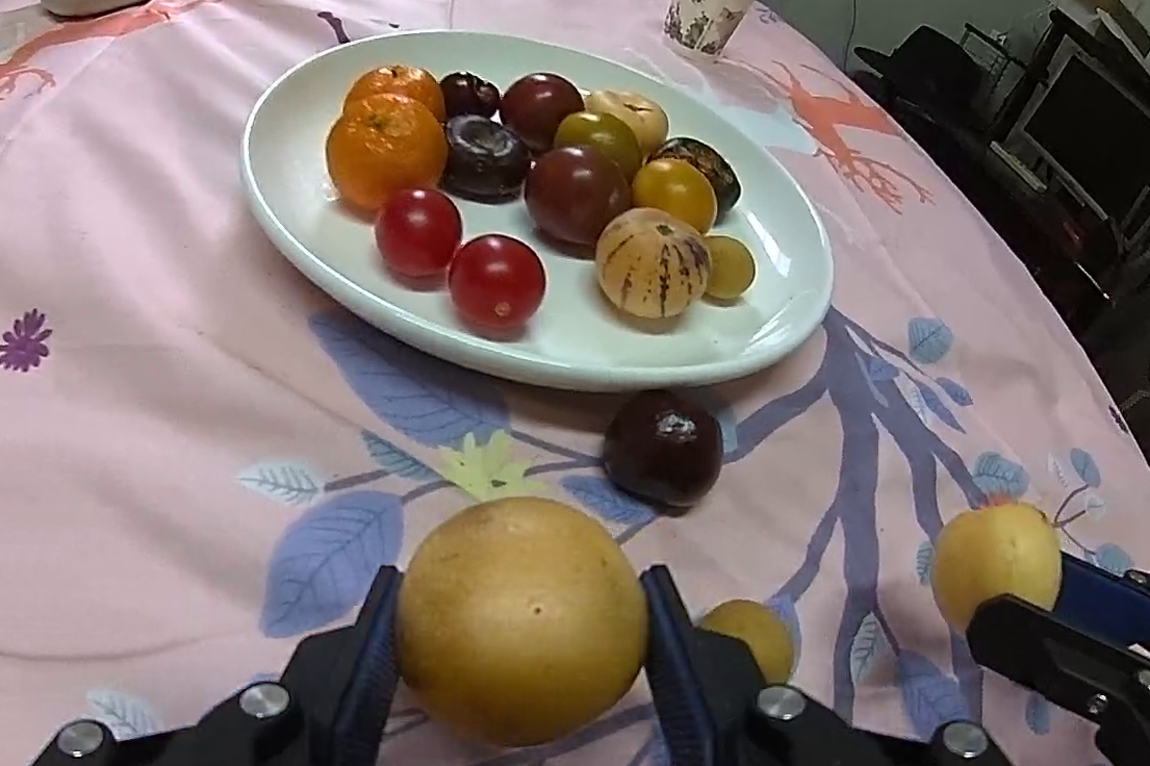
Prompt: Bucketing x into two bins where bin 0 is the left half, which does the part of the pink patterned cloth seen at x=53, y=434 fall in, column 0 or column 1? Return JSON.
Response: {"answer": "column 0"}

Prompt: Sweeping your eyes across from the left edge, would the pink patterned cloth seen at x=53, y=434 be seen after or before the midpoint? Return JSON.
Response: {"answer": "before"}

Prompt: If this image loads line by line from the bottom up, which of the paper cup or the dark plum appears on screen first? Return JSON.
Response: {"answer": "the dark plum"}

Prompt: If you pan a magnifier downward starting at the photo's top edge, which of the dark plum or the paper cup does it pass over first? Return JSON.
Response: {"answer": "the paper cup"}

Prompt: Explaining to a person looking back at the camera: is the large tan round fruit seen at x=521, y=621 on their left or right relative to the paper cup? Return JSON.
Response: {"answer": "right"}

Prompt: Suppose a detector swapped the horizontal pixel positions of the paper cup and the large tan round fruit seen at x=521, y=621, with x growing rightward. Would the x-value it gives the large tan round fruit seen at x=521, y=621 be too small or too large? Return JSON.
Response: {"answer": "too large"}

